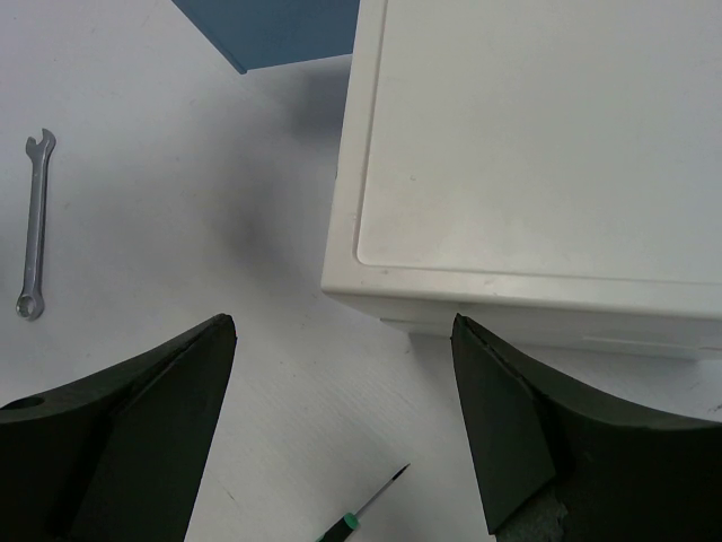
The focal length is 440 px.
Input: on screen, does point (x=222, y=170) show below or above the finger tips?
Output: In the frame, point (x=222, y=170) is above the finger tips.
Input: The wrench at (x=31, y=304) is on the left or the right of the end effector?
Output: The wrench at (x=31, y=304)? left.
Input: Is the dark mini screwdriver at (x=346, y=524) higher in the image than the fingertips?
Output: No.
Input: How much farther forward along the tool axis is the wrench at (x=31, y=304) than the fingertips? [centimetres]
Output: Around 14.3 cm to go.
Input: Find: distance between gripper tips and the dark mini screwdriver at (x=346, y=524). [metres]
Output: The gap is 0.188 m.
